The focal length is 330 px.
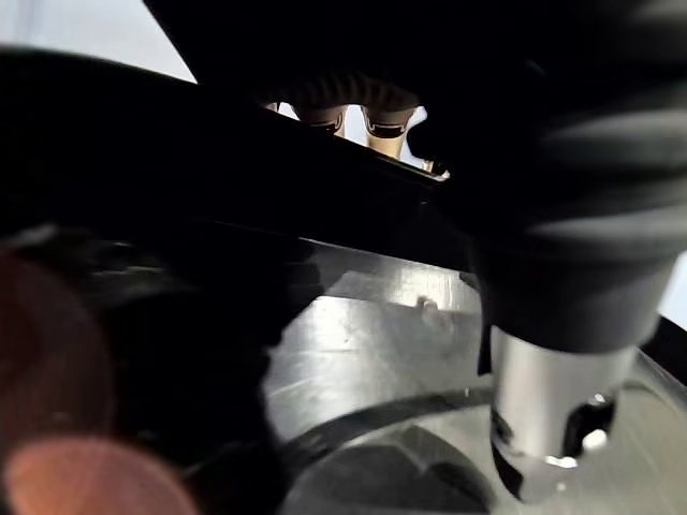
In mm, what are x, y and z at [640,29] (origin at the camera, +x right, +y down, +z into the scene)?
(54, -47, 62)

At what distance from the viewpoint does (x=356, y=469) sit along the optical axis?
140 millimetres

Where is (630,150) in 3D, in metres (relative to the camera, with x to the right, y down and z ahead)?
(0.058, -0.026, 0.070)

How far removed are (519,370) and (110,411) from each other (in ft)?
0.485

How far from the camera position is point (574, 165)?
0.075 metres

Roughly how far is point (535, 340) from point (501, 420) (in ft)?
0.097

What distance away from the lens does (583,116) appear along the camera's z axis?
0.072 metres

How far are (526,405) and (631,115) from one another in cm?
7.2

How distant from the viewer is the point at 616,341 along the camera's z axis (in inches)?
2.99

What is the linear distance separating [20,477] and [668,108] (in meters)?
0.208

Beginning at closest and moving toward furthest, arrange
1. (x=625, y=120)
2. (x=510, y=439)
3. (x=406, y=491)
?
(x=625, y=120)
(x=510, y=439)
(x=406, y=491)

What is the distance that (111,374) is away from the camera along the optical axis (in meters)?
0.137

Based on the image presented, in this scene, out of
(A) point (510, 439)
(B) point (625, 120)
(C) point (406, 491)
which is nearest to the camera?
(B) point (625, 120)

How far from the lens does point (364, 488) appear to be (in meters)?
0.136

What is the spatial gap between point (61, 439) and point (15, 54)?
0.157 metres

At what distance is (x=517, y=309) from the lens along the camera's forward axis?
81 millimetres

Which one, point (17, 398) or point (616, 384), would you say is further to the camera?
point (17, 398)

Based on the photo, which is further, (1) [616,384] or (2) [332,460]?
(2) [332,460]

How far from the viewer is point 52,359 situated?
0.132m

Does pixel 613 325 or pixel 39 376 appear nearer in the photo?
pixel 613 325

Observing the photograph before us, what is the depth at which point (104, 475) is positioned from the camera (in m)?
0.121

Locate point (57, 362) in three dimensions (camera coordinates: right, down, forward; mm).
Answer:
(-116, 34, 133)
